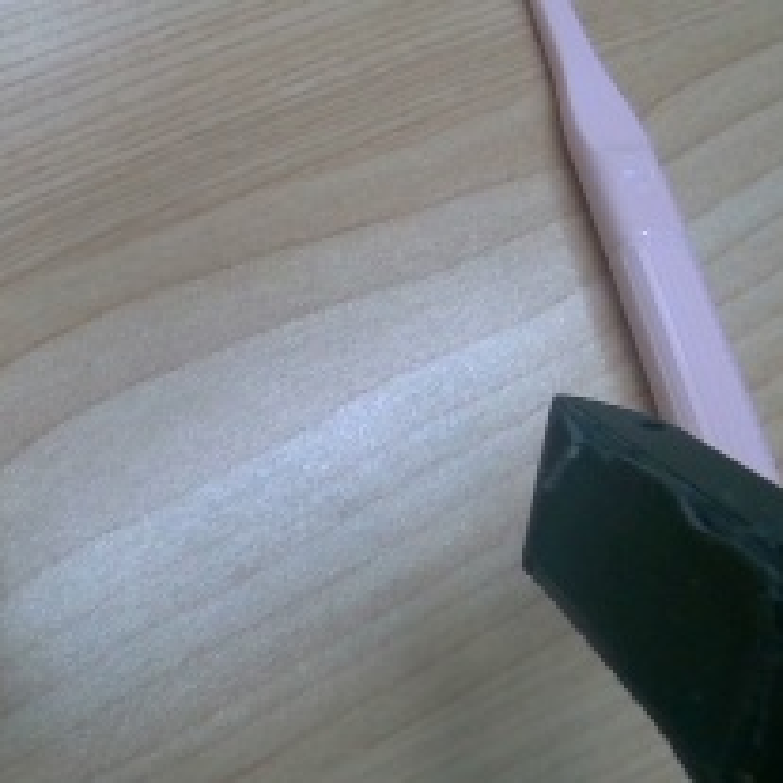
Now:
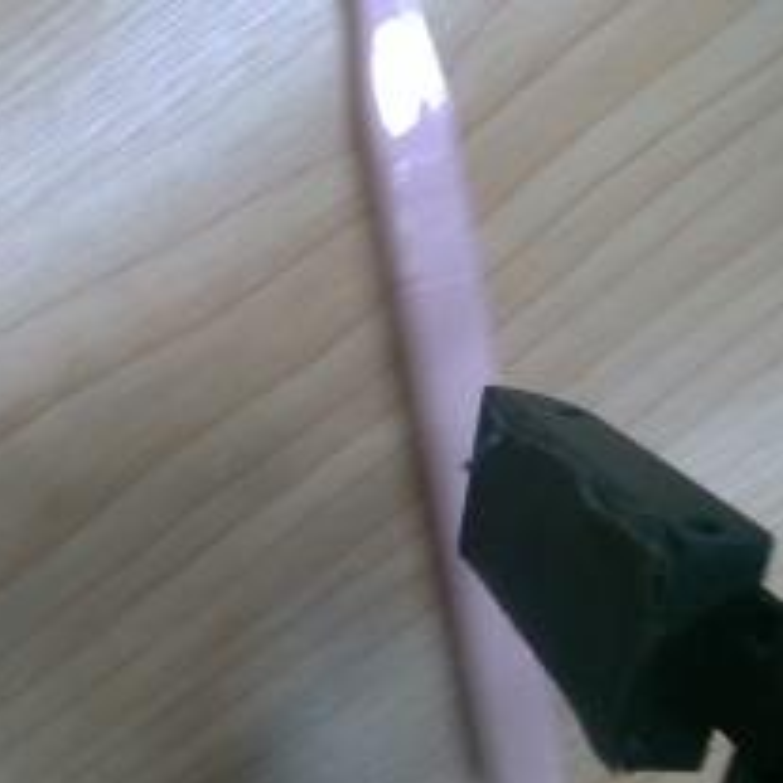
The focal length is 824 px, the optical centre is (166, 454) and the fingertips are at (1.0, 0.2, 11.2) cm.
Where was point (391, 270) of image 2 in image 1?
[608, 253]
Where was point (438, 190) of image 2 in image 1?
[650, 196]
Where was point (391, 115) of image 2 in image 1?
[596, 140]
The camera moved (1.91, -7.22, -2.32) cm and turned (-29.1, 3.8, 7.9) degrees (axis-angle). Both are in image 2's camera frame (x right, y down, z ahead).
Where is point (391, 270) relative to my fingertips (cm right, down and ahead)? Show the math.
In image 1: (608, 253)
Lens distortion: small
Without the rotation = (608, 253) rotated by (29.1, -3.8, -7.9) degrees = (600, -372)
Parallax in y = -372 - 270 = -642 px
Pixels from centre = -372 - 454 = -826 px
Depth = (focal length * move down - pixels from centre * move ahead) / parallax = (824 * (-7.22) - (-826) * (-2.32)) / (-642) = (-5949.28 - 1916.32) / (-642) = -7865.6 / (-642) = 12.3 cm
Right of the camera = (x - centre x) * depth / focal length = (391 - 166) * 12.3 / 824 = 3.4 cm
Down from the camera = (y - centre y) * depth / focal length = (270 - 454) * 12.3 / 824 = -2.7 cm
From the fingertips = (right, down, depth) - fingertips = (3.4, -2.7, 12.3) - (1.0, 0.2, 11.2) = (2.4, -2.9, 1.1) cm
Between the fingers? no
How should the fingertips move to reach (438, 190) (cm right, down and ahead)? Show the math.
In image 1: (650, 196)
Lens distortion: small
Without the rotation = (650, 196) rotated by (29.1, -3.8, -7.9) degrees = (667, -484)
Parallax in y = -484 - 190 = -674 px
Pixels from centre = -484 - 454 = -938 px
Depth = (focal length * move down - pixels from centre * move ahead) / parallax = (824 * (-7.22) - (-938) * (-2.32)) / (-674) = (-5949.28 - 2176.16) / (-674) = -8125.44 / (-674) = 12.1 cm
Right of the camera = (x - centre x) * depth / focal length = (438 - 166) * 12.1 / 824 = 4.0 cm
Down from the camera = (y - centre y) * depth / focal length = (190 - 454) * 12.1 / 824 = -3.9 cm
From the fingertips = (right, down, depth) - fingertips = (4.0, -3.9, 12.1) - (1.0, 0.2, 11.2) = (3.0, -4.1, 0.9) cm
Between the fingers? no
